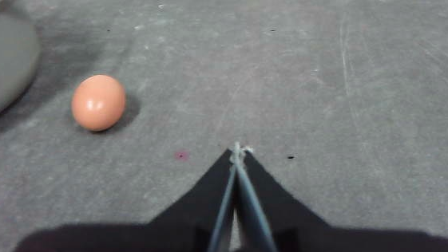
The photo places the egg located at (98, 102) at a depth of 0.301m.
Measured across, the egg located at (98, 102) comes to 0.045m.
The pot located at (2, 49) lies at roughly 0.303m from the camera.
